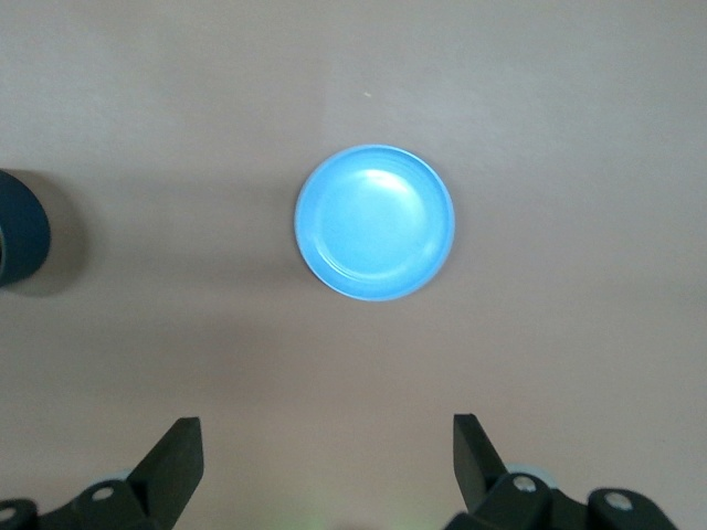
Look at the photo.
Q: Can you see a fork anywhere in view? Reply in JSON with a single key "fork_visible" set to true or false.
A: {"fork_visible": false}
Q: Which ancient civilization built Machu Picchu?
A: The Inca
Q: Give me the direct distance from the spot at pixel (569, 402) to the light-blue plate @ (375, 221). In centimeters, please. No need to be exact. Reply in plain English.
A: Around 39cm, point to point.
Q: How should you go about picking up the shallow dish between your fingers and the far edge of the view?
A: Grip it gently by the rim and keep it level as you lift.
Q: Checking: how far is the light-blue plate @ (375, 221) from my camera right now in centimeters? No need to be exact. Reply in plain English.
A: About 55cm.
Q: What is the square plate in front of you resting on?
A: The plate is actually round, and it's resting on a plain greyish-beige surface.
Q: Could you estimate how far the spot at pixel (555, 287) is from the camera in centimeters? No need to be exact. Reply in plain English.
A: It's 57cm away.
